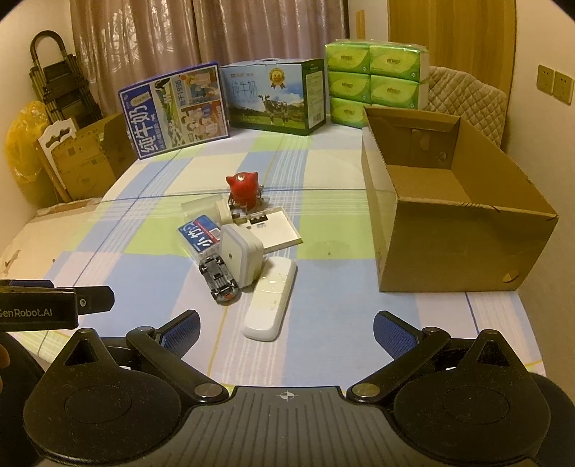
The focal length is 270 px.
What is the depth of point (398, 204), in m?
0.219
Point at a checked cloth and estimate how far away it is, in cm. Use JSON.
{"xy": [322, 287], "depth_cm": 32.0}
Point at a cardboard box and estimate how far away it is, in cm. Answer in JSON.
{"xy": [448, 244], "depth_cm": 23.8}
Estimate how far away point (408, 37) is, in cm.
56.4
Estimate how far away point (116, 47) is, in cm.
115.5
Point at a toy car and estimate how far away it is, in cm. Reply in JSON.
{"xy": [219, 279], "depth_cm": 31.8}
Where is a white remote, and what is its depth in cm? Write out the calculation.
Location: (270, 300)
Endpoints: (252, 293), (287, 304)
Apparent size = sqrt((287 - 252)**2 + (304 - 293)**2) = 37 px
True size ~ 4.2 cm
Depth = focal length * true size / apparent size = 270 * 4.2 / 37 = 30.6 cm
